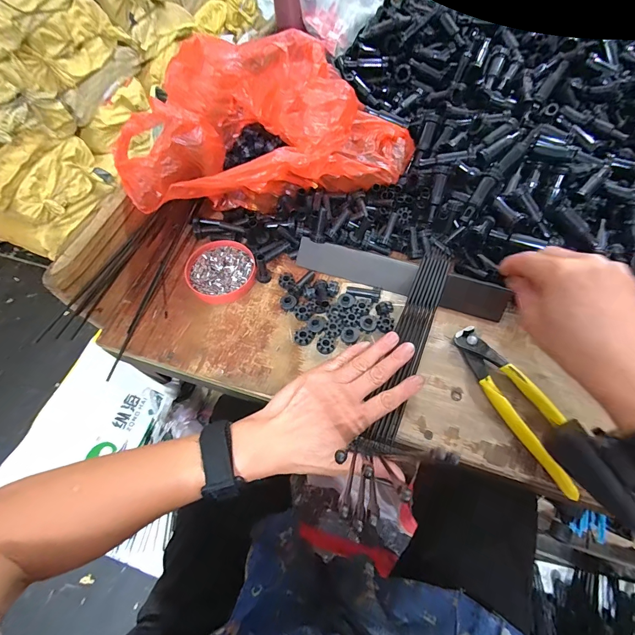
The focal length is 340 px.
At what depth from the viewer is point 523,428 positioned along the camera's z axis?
308 millimetres

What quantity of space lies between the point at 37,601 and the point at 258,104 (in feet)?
4.275

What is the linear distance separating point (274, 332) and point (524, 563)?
15.07 inches

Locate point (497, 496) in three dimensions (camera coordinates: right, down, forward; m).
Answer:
(0.202, 0.200, 0.377)

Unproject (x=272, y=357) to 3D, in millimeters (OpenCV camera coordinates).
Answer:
(-48, 43, 359)

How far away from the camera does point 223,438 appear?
0.950 ft

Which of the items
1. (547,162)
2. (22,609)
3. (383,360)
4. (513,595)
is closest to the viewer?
(383,360)

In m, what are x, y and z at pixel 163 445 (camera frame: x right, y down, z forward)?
(-0.132, 0.110, 0.288)

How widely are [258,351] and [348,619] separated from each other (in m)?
0.332

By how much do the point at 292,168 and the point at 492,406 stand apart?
1.014ft

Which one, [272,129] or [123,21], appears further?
[123,21]

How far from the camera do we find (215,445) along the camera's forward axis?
0.287 meters

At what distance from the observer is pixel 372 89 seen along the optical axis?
0.507m

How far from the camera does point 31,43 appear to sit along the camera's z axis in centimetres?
100.8

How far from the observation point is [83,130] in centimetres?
131.6

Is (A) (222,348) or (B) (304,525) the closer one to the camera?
(A) (222,348)

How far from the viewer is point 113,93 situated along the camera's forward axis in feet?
4.487

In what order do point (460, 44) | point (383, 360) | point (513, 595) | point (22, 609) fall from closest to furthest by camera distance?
1. point (383, 360)
2. point (513, 595)
3. point (460, 44)
4. point (22, 609)

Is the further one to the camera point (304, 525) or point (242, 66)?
point (304, 525)

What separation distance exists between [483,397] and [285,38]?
1.448 ft

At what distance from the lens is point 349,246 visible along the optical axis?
15.66 inches

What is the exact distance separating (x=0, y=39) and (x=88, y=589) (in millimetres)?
1517

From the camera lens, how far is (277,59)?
37.4cm
